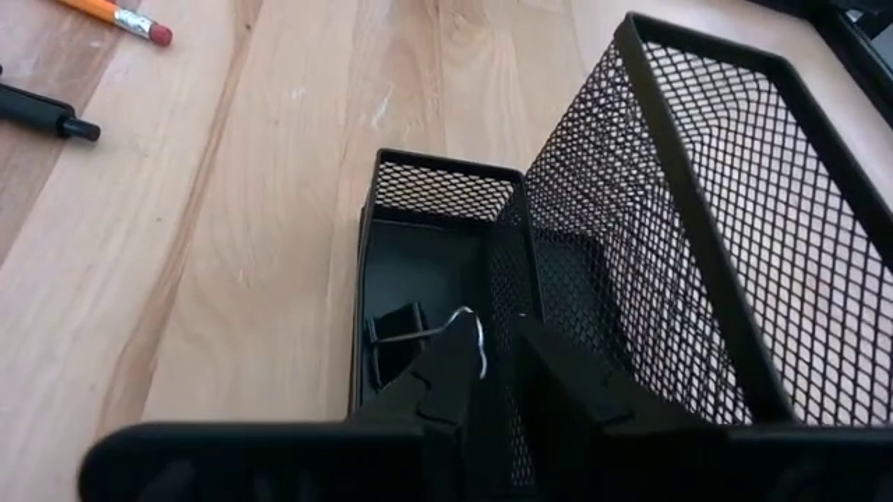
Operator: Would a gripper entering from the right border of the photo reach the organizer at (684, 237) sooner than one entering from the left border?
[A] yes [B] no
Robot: A
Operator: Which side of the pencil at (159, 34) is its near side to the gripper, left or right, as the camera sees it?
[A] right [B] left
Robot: A
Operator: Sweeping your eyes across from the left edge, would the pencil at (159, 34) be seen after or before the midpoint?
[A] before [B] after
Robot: A
